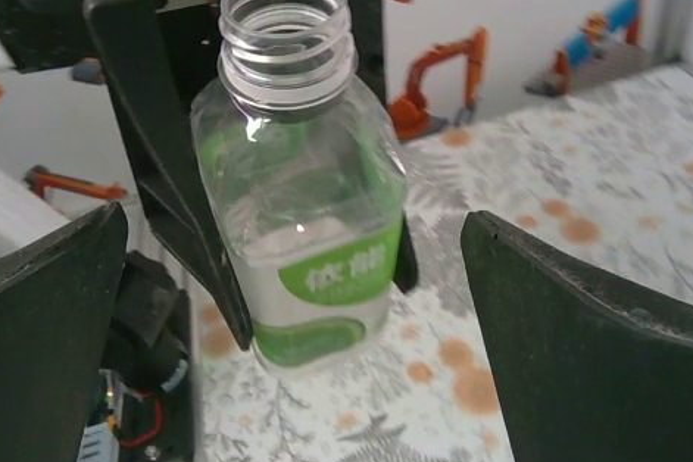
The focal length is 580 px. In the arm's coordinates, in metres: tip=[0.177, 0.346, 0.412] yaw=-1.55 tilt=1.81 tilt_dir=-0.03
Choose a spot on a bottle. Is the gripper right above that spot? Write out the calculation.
Bottle: pixel (305, 225)
Spot straight below the gripper: (304, 261)
Error right in the picture ≈ 0.002 m
Error up in the picture ≈ 0.007 m
Picture right, in the arm's axes = (cos(yaw), sin(yaw)) = (cos(-1.55), sin(-1.55)) = (0.021, -1.000)
Picture up, in the arm's axes = (-sin(yaw), cos(yaw)) = (1.000, 0.021)
Move = error right · picture right + error up · picture up = 0.002 · (0.021, -1.000) + 0.007 · (1.000, 0.021) = (0.007, -0.002) m
New position = tip + move = (0.177, 0.346) + (0.007, -0.002) = (0.184, 0.344) m
Length of the move = √(0.007² + (-0.002)²) = 0.007 m
Lined up (within 0.02 m)? 0.007 < 0.02, so yes
